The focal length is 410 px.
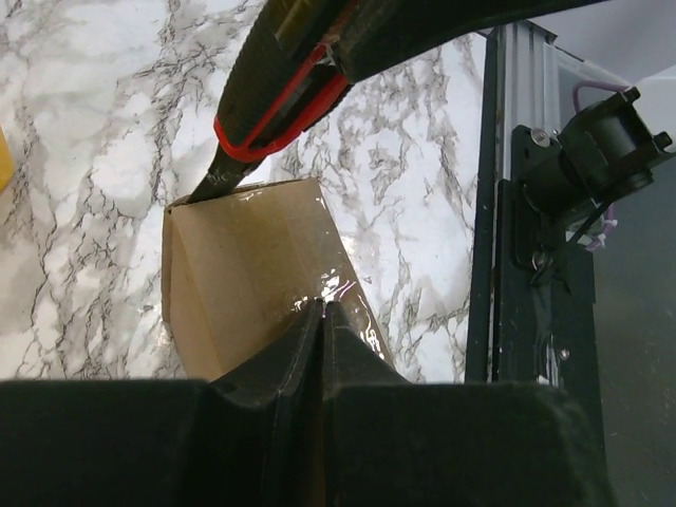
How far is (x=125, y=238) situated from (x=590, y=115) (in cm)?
41.3

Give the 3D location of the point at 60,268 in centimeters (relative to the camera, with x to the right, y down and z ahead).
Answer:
(-20.1, 0.7, 29.4)

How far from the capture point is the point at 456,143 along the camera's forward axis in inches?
18.98

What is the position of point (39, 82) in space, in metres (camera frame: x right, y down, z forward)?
(-0.249, -0.145, 0.338)

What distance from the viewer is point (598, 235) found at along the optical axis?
1.647 feet

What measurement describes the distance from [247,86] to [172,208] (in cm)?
6.3

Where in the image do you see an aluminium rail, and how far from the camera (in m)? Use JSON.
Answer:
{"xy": [506, 158], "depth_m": 0.505}

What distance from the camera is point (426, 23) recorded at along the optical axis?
0.253 feet

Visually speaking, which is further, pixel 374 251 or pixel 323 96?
pixel 374 251

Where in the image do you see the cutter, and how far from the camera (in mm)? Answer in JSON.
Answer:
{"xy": [276, 100], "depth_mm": 103}

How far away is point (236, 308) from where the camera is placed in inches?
5.59

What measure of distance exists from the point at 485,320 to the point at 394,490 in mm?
413

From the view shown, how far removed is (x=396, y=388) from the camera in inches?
1.33

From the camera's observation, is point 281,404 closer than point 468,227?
Yes

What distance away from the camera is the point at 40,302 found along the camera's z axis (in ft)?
0.928

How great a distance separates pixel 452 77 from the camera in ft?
1.716

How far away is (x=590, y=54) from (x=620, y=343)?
18.32 inches

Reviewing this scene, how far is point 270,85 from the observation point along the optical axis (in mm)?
98

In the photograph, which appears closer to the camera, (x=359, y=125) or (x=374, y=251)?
(x=374, y=251)
